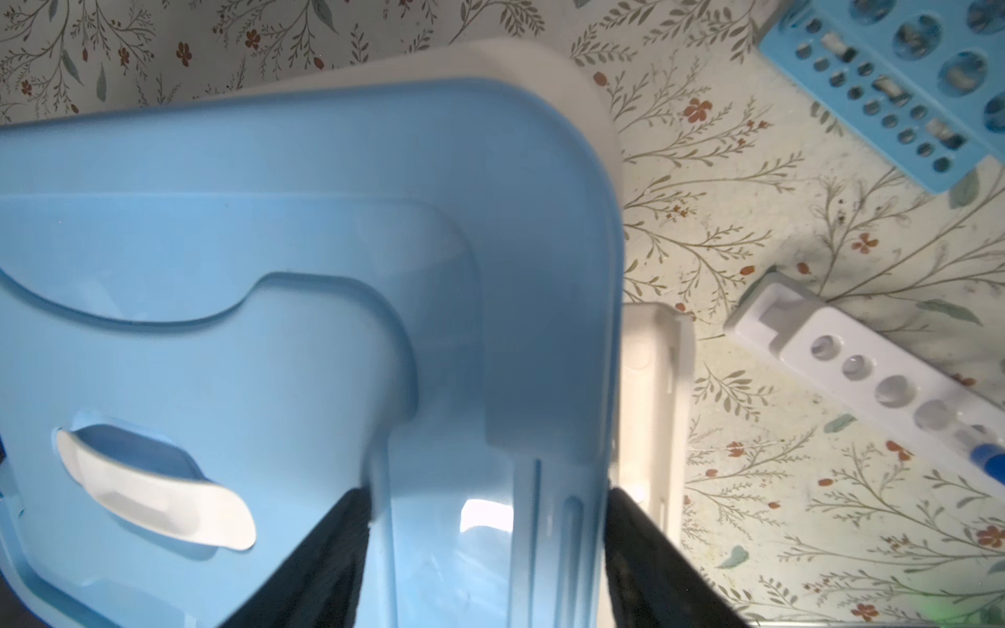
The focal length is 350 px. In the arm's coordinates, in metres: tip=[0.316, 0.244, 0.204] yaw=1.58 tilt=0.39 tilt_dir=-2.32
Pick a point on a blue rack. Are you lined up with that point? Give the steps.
Blue rack: pixel (902, 66)
Spot straight below the gripper: (480, 507)
Error right in the picture: about 0.152 m
Error up in the picture: about 0.134 m
Picture right, in the arm's axes = (cos(yaw), sin(yaw)) = (cos(1.58), sin(1.58)) = (-0.009, 1.000)
Picture up, in the arm's axes = (-sin(yaw), cos(yaw)) = (-1.000, -0.009)
Move = error right * picture right + error up * picture up = 0.152 * (-0.009, 1.000) + 0.134 * (-1.000, -0.009) = (-0.135, 0.151) m
Goal = tip + move = (0.316, 0.244) + (-0.135, 0.151) = (0.181, 0.395) m
Length of the move = sqrt((-0.135)^2 + 0.151^2) = 0.203 m
Lined up (within 0.02 m)? 0.203 >= 0.02, so no
